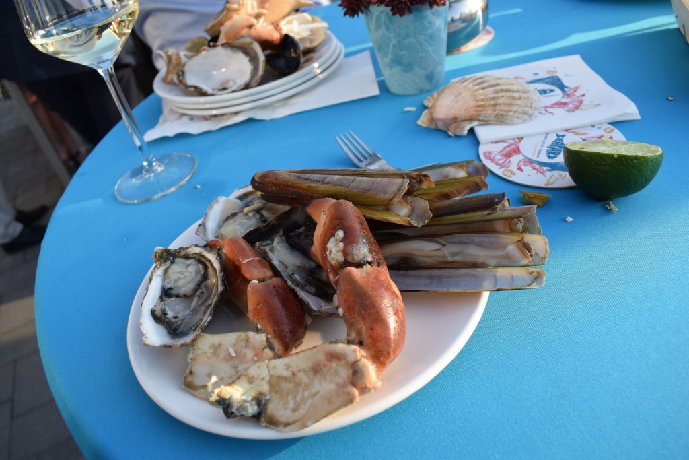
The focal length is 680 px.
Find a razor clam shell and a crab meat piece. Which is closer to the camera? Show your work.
Razor clam shell: at (467, 251), depth ~ 46.6 cm
Crab meat piece: at (298, 386), depth ~ 38.2 cm
Comparison: 38.2 < 46.6
Closer to the camera: crab meat piece
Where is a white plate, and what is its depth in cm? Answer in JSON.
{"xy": [400, 379], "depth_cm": 39.2}
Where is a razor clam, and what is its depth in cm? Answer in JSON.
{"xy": [338, 185], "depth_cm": 48.6}
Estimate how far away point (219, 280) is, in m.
0.466
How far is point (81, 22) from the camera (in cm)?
61.2
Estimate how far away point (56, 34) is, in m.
0.605
